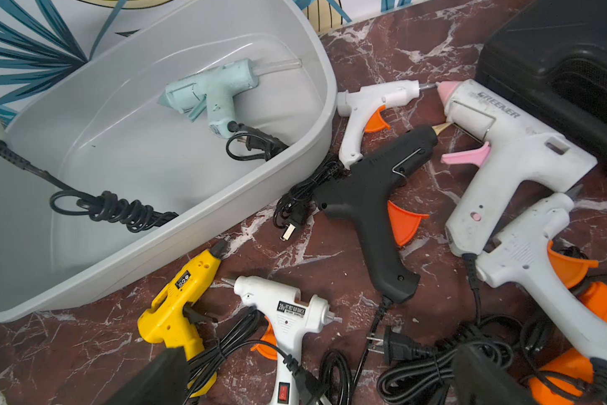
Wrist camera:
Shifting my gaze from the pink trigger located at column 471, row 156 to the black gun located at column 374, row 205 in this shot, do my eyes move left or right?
left
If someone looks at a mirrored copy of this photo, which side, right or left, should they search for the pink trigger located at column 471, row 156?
left
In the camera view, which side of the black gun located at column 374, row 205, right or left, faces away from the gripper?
right
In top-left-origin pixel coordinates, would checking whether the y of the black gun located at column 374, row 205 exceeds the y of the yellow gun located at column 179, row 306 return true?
no
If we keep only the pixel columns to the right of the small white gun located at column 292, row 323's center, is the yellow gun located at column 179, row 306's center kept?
no
